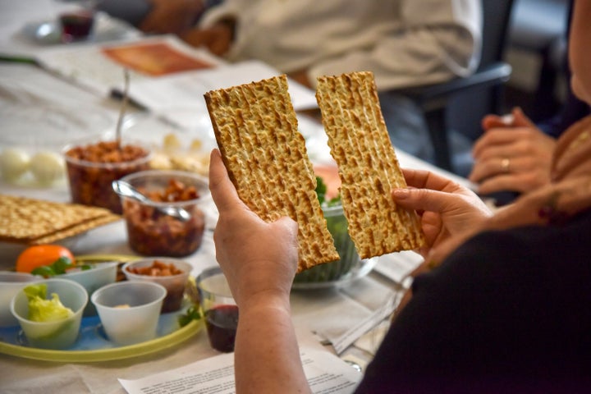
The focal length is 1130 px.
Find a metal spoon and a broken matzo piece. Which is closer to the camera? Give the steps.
Metal spoon: at (144, 199), depth ≈ 118.5 cm
Broken matzo piece: at (271, 161), depth ≈ 97.5 cm
Depths: 97.5 < 118.5
Closer to the camera: broken matzo piece
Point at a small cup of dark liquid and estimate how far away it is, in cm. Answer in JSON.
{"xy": [218, 309], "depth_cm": 104.6}
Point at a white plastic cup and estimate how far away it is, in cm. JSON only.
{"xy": [52, 328], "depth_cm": 101.6}
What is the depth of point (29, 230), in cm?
116.2
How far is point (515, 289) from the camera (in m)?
0.80
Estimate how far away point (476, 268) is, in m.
0.80
